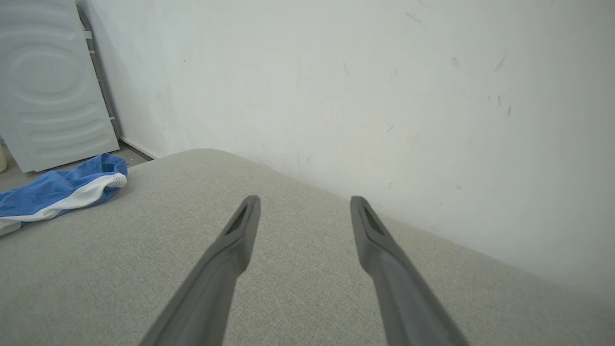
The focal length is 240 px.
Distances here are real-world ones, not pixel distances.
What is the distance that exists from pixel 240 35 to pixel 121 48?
37.36 inches

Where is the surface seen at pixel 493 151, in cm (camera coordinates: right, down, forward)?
(31.5, -6.6, 39.4)

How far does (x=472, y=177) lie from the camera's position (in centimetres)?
42.9

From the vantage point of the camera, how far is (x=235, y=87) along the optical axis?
736mm

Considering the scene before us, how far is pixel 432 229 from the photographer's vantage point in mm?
513

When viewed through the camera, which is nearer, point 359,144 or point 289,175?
point 359,144

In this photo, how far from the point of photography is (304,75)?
56.5 centimetres

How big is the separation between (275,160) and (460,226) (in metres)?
0.52

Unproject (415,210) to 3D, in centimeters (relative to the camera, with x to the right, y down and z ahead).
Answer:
(23.9, 4.4, 52.1)

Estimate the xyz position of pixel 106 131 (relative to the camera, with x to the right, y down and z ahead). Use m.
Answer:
(-1.242, -0.360, 1.424)

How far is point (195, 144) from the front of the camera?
1028 mm

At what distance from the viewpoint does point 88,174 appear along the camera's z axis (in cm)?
44.6

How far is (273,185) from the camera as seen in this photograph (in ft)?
1.61

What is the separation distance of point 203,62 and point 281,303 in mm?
833

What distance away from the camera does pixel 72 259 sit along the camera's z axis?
294mm

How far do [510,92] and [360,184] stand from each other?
1.065 feet

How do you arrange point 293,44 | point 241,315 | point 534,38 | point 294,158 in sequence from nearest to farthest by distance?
point 241,315 < point 534,38 < point 293,44 < point 294,158

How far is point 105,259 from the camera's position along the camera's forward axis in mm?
294

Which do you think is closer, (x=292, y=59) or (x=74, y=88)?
(x=292, y=59)

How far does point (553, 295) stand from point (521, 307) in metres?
0.07

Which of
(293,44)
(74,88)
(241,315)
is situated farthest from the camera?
(74,88)

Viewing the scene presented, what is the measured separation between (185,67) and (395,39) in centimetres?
77.3

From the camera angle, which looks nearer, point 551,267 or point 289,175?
point 551,267
